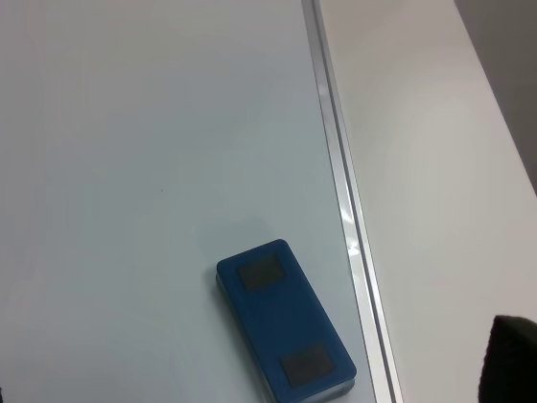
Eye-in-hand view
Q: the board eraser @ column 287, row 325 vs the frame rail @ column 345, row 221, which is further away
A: frame rail
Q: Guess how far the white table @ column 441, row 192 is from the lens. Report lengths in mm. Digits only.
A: 483
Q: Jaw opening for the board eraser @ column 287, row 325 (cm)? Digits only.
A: 6
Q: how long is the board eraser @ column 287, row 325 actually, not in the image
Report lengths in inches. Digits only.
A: 4
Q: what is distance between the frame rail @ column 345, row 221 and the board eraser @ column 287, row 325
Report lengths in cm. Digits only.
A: 12
